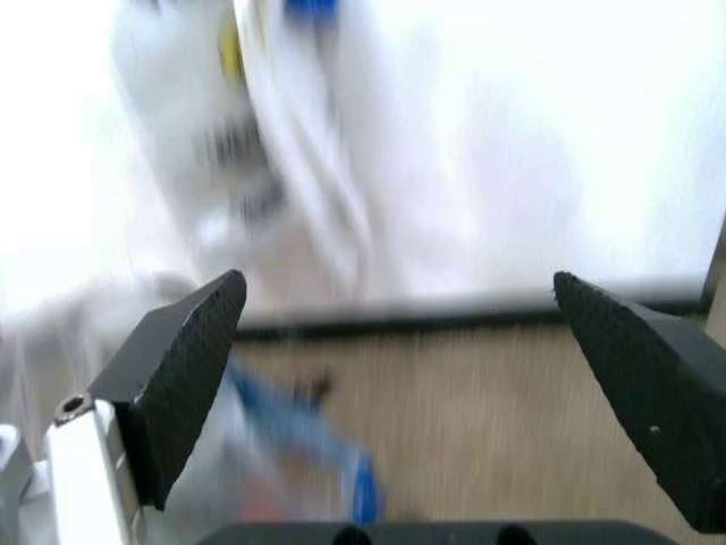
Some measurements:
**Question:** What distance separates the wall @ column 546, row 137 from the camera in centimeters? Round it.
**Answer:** 41 cm

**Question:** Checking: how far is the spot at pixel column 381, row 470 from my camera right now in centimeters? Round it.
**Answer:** 47 cm

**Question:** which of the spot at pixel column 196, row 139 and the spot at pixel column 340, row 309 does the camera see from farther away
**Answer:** The spot at pixel column 340, row 309

